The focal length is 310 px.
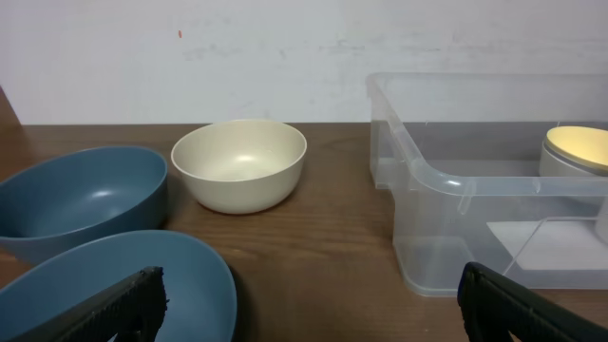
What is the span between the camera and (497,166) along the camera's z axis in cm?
46.9

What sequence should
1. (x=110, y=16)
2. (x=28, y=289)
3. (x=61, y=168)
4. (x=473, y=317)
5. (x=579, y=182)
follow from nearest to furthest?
(x=473, y=317), (x=579, y=182), (x=28, y=289), (x=61, y=168), (x=110, y=16)

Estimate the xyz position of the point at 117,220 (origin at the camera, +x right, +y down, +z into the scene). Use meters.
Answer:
(-0.170, 0.044, 0.275)

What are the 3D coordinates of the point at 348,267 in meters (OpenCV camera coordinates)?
(0.042, 0.096, 0.311)

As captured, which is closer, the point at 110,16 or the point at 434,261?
the point at 434,261

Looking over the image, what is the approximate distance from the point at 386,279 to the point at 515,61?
0.50 metres

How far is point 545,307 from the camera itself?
0.209 ft

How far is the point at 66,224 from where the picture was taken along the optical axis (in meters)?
0.36

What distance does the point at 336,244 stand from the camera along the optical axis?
1.103 ft

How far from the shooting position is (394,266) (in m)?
0.31

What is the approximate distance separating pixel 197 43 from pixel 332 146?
29.9 centimetres

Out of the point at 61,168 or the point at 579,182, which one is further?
the point at 61,168

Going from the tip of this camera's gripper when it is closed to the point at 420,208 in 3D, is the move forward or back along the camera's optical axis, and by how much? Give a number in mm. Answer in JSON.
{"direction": "forward", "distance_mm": 139}

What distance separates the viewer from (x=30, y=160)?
493 mm

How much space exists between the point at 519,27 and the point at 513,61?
58mm

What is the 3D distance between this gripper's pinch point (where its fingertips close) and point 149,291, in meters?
0.04

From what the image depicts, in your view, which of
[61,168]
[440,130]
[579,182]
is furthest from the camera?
[440,130]

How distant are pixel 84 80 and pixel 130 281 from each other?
64.7 centimetres

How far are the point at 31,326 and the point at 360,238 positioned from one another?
0.943 ft

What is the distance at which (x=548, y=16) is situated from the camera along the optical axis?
51.8cm

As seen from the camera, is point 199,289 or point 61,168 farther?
point 61,168

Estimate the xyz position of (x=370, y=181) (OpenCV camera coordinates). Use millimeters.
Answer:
(92, 14, 439)

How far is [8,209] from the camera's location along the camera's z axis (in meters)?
0.32

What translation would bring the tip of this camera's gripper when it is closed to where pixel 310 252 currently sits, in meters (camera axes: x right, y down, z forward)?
(0.005, 0.051, 0.231)

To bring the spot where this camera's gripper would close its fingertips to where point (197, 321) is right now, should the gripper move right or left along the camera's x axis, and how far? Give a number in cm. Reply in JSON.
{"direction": "left", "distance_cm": 8.8}

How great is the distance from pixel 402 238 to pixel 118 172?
35.5cm

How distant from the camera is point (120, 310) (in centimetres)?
7.3
